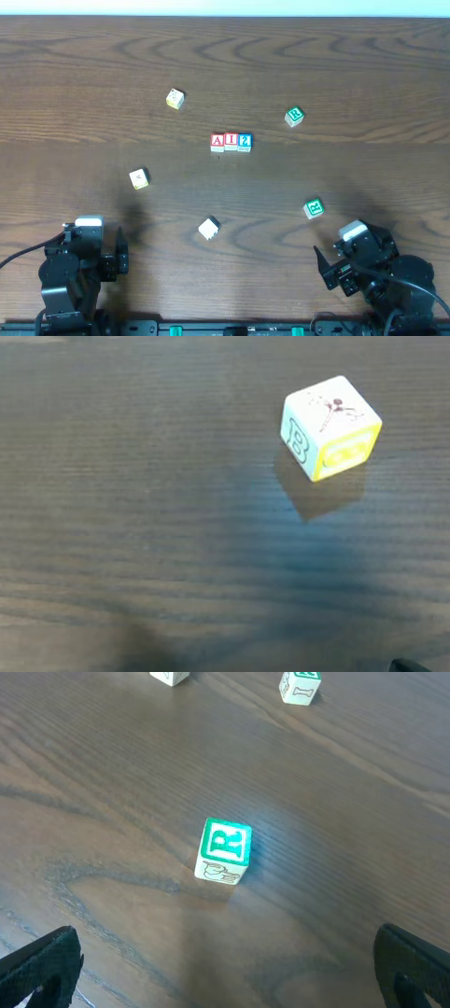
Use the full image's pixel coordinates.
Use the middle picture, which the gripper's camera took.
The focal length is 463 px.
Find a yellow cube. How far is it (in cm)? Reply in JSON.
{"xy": [330, 431], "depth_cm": 19.3}
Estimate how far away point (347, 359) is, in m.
0.252
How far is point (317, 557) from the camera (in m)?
0.198
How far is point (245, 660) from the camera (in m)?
0.181
